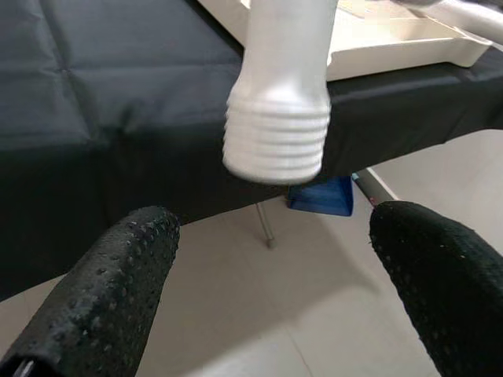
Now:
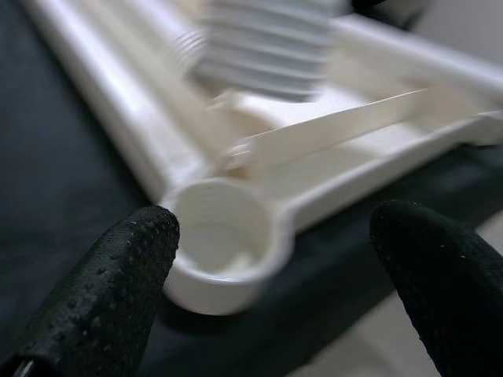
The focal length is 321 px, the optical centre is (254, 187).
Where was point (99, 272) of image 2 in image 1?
on the gripper
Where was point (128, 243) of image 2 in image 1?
on the gripper
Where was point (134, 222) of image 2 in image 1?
on the gripper
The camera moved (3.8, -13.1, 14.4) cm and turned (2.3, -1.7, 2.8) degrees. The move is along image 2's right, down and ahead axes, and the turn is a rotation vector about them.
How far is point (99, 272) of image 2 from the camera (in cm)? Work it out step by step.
Match in image 1: it moves with the camera, so can't triangulate
Estimated depth ≈ 6.5 cm
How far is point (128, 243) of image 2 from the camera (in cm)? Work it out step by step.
Match in image 1: it moves with the camera, so can't triangulate
Estimated depth ≈ 7.4 cm
